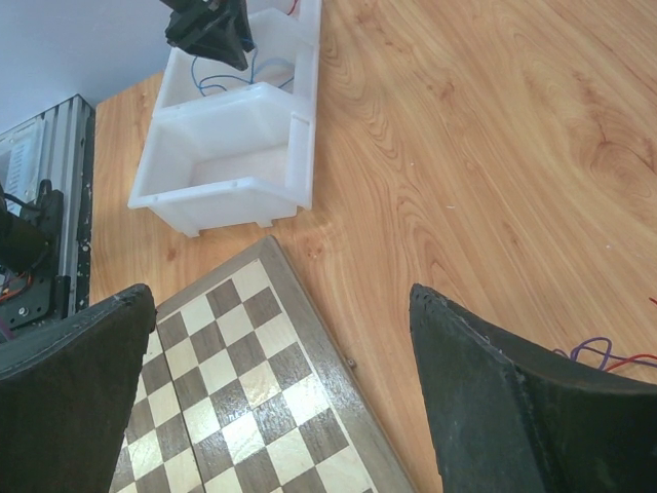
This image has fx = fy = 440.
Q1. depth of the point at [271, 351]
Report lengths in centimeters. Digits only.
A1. 37.5

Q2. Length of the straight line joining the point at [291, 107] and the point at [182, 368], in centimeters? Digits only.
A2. 28.2

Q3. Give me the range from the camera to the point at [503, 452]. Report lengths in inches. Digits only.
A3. 3.2

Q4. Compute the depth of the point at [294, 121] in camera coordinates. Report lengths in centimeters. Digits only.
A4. 46.1

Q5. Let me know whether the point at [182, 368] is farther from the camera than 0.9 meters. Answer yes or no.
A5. no

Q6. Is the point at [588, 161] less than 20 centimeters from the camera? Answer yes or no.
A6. no

